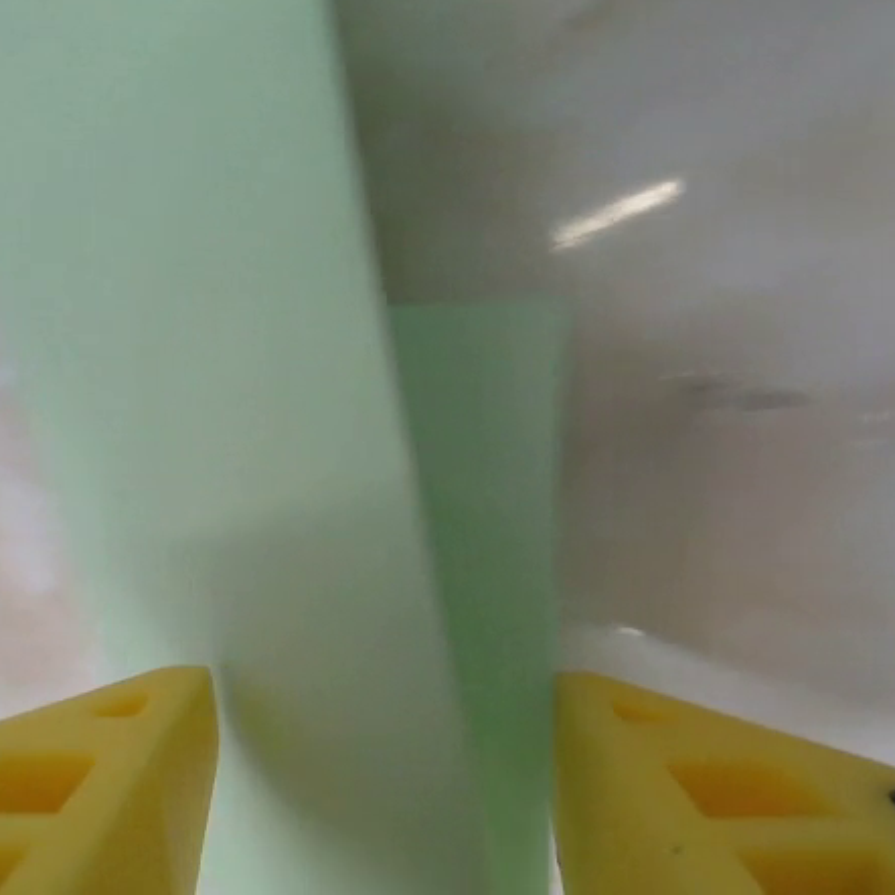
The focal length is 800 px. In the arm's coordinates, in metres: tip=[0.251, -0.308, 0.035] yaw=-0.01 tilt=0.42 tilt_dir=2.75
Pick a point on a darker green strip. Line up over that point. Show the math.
Darker green strip: at (482, 531)
Going straight down, the gripper lands at: (380, 706)
Error right in the image: about 0.007 m
Error up in the image: about 0.016 m
Image right, in the arm's axes = (cos(yaw), sin(yaw)) = (cos(-0.01), sin(-0.01)) = (1.000, -0.010)
Image up, in the arm's axes = (-sin(yaw), cos(yaw)) = (0.010, 1.000)
Move = error right * image right + error up * image up = 0.007 * (1.000, -0.010) + 0.016 * (0.010, 1.000) = (0.007, 0.016) m
New position = tip + move = (0.251, -0.308) + (0.007, 0.016) = (0.258, -0.292) m
Distance to move = sqrt(0.007^2 + 0.016^2) = 0.017 m
Already lined up (within 0.02 m)? 0.017 < 0.02, so yes
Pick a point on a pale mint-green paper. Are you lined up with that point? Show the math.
Pale mint-green paper: at (175, 329)
Going straight down, the gripper lands at: (380, 706)
Error right in the image: about -0.027 m
Error up in the image: about 0.043 m
Image right, in the arm's axes = (cos(yaw), sin(yaw)) = (cos(-0.01), sin(-0.01)) = (1.000, -0.010)
Image up, in the arm's axes = (-sin(yaw), cos(yaw)) = (0.010, 1.000)
Move = error right * image right + error up * image up = -0.027 * (1.000, -0.010) + 0.043 * (0.010, 1.000) = (-0.027, 0.043) m
New position = tip + move = (0.251, -0.308) + (-0.027, 0.043) = (0.224, -0.265) m
Distance to move = sqrt((-0.027)^2 + 0.043^2) = 0.051 m
Lined up (within 0.02 m)? 0.051 >= 0.02, so no
